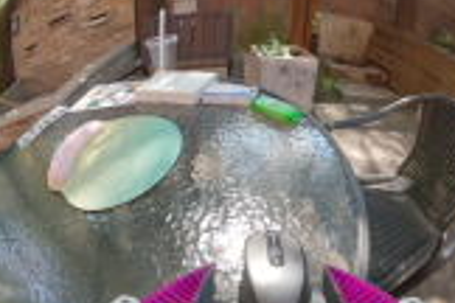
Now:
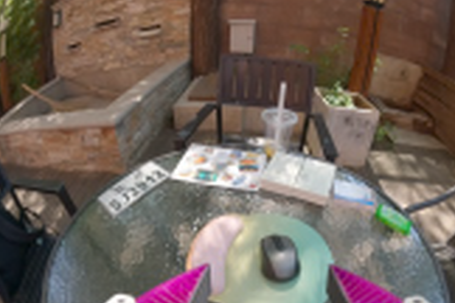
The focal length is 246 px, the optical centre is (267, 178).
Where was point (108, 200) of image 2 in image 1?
[21, 139]
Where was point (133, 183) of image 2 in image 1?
[41, 122]
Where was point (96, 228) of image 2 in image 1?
[9, 160]
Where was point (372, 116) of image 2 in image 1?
[310, 64]
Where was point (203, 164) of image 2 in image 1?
[97, 96]
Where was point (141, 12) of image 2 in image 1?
[89, 3]
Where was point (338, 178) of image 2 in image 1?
[219, 82]
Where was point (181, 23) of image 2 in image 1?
[125, 7]
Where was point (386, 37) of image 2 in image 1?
out of view
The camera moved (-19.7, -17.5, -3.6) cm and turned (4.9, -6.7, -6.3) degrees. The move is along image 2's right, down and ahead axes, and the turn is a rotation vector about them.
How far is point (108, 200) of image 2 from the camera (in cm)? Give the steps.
Match in image 1: (21, 139)
Lens distortion: too large to triangulate
Depth ≈ 46.4 cm
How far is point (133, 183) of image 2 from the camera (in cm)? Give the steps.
Match in image 1: (41, 122)
Lens distortion: too large to triangulate
Depth ≈ 51.5 cm
